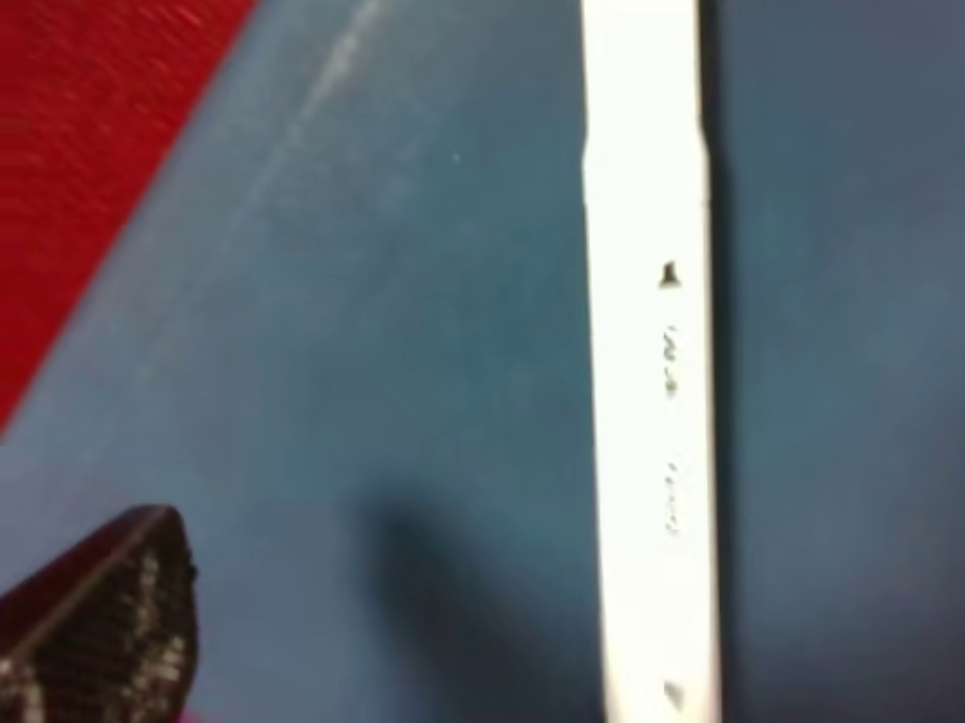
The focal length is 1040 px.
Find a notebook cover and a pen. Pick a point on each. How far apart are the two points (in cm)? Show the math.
Notebook cover: pixel (383, 343), depth ≈ 15.0 cm
Pen: pixel (649, 327), depth ≈ 13.0 cm
Difference across the image ≈ 3.7 cm
Depth difference = 15.0 - 13.0 = 2.0 cm
Total distance = √(difference across the image² + depth difference²) = √(3.7² + 2.0²) = 4.2 cm
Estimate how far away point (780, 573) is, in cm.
15.1
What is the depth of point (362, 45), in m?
0.14
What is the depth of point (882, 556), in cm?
15.0
